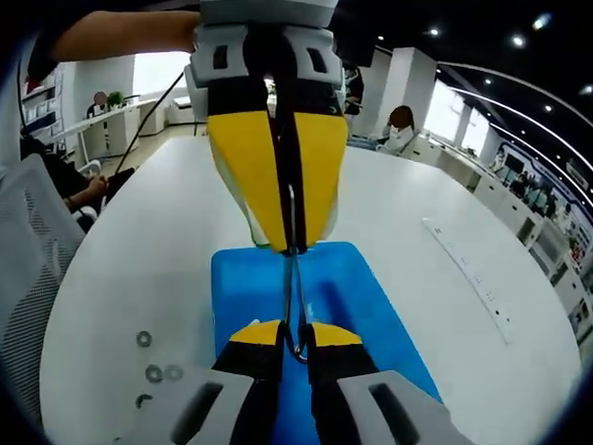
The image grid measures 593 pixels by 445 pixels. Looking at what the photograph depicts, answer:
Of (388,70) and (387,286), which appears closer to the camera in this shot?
(387,286)

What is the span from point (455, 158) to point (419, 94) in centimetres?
169.9

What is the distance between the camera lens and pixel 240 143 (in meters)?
0.064

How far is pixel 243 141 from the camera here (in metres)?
0.065

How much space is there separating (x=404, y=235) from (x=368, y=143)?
2029mm

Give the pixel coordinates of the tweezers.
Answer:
[292, 284]

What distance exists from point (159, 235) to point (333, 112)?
23.9cm

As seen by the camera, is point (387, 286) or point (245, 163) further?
point (387, 286)

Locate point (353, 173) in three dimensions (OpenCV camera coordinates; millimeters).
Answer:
(139, -120, 480)

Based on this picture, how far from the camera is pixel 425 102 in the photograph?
304.2cm

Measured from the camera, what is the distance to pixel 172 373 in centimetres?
10.3

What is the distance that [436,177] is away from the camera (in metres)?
0.676

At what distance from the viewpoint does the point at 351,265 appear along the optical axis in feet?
0.573

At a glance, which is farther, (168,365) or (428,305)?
(428,305)

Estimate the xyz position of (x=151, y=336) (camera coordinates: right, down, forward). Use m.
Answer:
(-0.121, 0.093, 0.121)

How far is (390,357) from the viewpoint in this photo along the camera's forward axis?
0.116 metres

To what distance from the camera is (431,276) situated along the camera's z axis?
23.3cm
